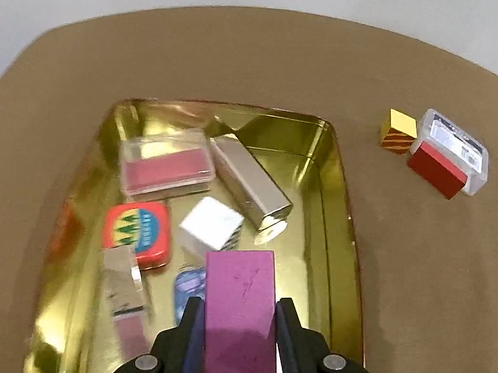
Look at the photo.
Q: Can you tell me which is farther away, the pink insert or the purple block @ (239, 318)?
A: pink insert
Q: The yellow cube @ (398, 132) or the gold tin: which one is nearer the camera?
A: gold tin
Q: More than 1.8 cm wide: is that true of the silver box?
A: Yes
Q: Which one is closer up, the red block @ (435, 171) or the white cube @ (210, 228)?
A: white cube
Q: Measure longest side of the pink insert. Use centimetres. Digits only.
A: 6.3
